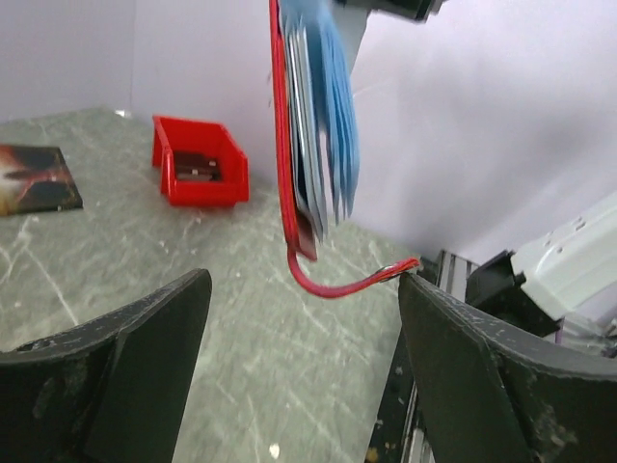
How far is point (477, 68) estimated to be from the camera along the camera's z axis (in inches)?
21.35

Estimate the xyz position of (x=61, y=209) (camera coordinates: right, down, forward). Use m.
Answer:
(-0.314, -0.031, 0.477)

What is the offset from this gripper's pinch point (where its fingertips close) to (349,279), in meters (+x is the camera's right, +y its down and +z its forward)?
(0.058, 0.045, 0.384)

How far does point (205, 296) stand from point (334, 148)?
0.243 ft

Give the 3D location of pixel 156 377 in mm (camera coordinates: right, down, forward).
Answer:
(-39, 37, 97)

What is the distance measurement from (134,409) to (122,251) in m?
0.408

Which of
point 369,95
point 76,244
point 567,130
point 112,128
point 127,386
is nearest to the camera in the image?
point 127,386

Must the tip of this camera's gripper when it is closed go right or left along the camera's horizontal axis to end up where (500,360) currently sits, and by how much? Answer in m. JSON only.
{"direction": "right", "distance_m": 0.035}

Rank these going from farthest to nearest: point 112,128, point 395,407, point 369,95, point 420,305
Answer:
point 112,128 → point 369,95 → point 395,407 → point 420,305

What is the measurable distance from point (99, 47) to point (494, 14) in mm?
671

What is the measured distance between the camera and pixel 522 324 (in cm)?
34.5

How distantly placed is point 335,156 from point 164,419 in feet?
0.281

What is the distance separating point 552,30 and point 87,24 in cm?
73.4

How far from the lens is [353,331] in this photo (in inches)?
17.75

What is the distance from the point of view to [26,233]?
0.428m

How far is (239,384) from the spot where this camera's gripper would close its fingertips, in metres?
0.244

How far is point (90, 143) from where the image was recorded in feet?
2.092

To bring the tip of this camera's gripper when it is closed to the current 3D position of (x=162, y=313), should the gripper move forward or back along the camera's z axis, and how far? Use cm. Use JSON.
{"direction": "back", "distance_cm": 4.9}

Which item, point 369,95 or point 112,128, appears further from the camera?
point 112,128

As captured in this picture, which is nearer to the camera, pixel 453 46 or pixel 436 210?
pixel 453 46

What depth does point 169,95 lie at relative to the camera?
2.519 feet

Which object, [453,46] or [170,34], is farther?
[170,34]

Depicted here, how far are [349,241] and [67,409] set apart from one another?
568mm

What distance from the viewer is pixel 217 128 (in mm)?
661

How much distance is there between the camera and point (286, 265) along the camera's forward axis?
1.697 ft

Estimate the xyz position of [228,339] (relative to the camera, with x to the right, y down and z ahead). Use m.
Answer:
(-0.081, 0.108, 0.390)

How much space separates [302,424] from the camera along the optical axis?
33.5cm
